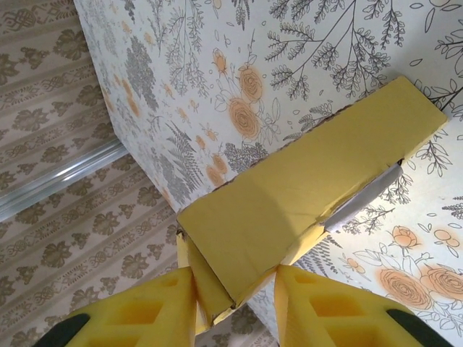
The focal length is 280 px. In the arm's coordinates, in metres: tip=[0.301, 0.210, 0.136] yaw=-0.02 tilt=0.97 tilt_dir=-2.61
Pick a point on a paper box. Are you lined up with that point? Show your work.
Paper box: pixel (264, 218)
Spot straight below the gripper: (423, 122)
Error right in the image ≈ -0.005 m
Error up in the image ≈ 0.016 m (measured in the arm's xy plane; from this camera angle, the point appears below the landing spot)
Image right, in the arm's axes = (cos(yaw), sin(yaw)) = (cos(-0.02), sin(-0.02)) = (1.000, -0.020)
Image up, in the arm's axes = (-sin(yaw), cos(yaw)) = (0.020, 1.000)
Move = error right · image right + error up · image up = -0.005 · (1.000, -0.020) + 0.016 · (0.020, 1.000) = (-0.005, 0.016) m
Goal = tip + move = (0.301, 0.210) + (-0.005, 0.016) = (0.296, 0.226) m
Length of the move = √((-0.005)² + 0.016²) = 0.017 m
Lined up (within 0.02 m)? 0.017 < 0.02, so yes
